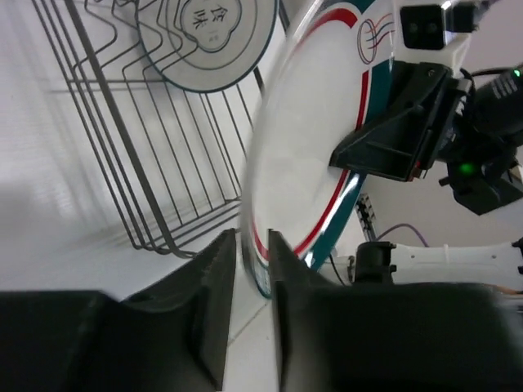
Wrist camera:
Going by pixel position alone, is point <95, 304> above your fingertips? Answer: No.
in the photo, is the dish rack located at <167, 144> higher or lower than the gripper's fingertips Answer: The dish rack located at <167, 144> is higher in the photo.
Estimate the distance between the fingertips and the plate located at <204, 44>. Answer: Around 0.338 m, I'd say.
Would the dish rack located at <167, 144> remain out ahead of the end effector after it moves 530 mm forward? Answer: No.
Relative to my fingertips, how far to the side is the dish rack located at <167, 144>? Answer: It's 0.126 m left.
